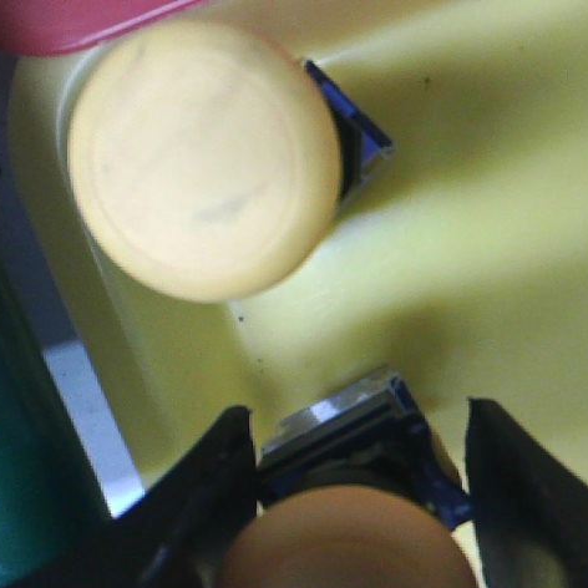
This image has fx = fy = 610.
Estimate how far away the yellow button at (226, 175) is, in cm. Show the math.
Real size ≈ 3.7 cm
Opposite edges: (83, 86), (322, 235)
Apparent size = √((322 - 83)² + (235 - 86)²) = 282 px
Depth = focal length · real size / apparent size = 610 · 3.7 / 282 = 8.0 cm
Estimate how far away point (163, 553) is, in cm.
7.1
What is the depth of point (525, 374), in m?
0.163
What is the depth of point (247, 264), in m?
0.085
